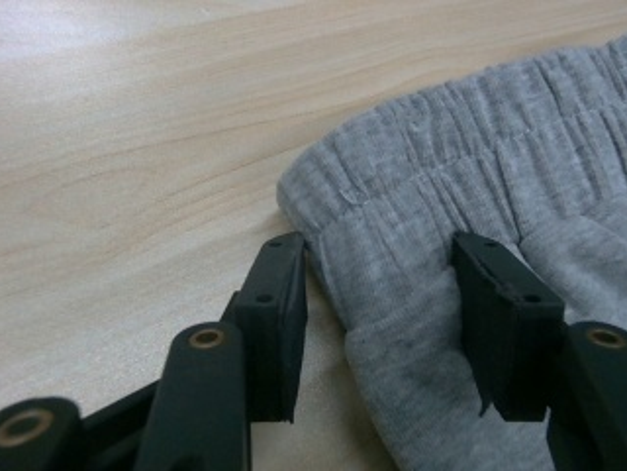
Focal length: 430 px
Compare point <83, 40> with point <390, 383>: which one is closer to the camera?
That would be point <390, 383>.

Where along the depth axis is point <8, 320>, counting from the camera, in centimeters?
Its depth is about 10.3cm.

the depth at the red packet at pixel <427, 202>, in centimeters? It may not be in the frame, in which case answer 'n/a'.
n/a

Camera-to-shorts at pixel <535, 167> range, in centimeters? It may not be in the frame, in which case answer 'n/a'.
12.3cm from the camera.

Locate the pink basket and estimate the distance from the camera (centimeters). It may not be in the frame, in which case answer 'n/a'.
n/a

